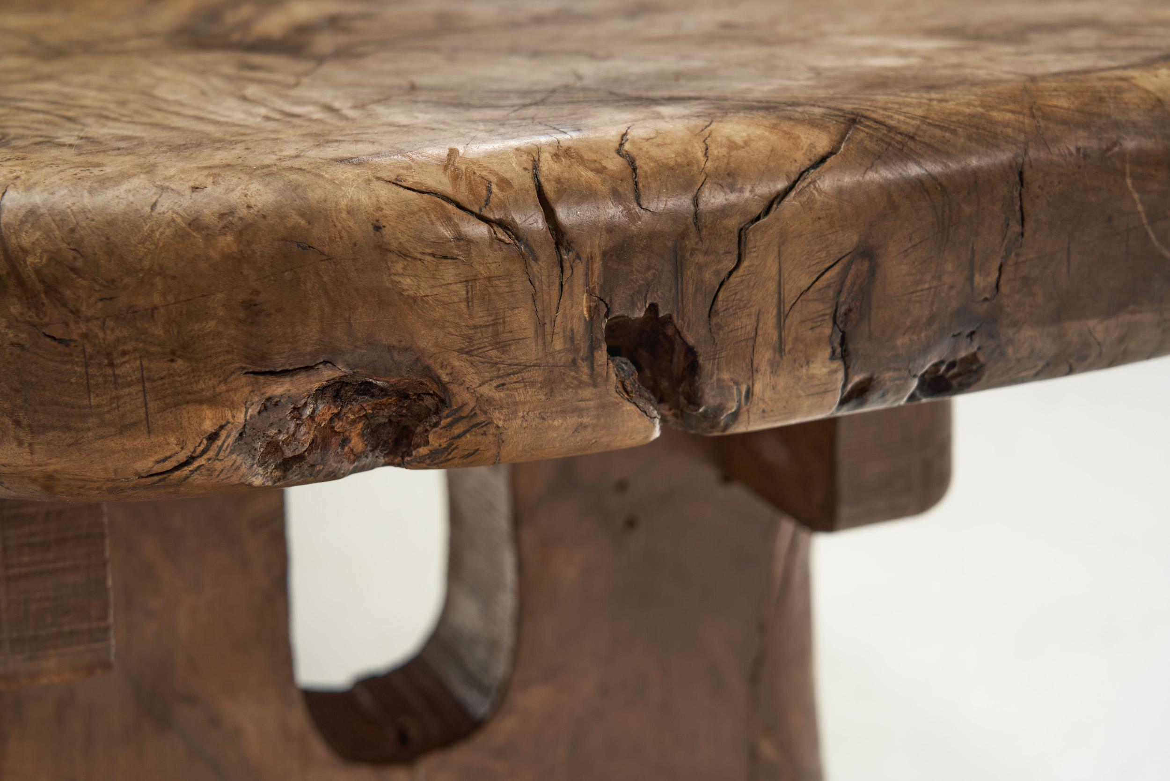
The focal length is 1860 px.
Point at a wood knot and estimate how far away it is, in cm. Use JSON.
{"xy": [340, 429], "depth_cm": 46.2}
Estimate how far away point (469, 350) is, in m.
0.449
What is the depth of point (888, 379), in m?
0.483
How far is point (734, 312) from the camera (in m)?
0.461
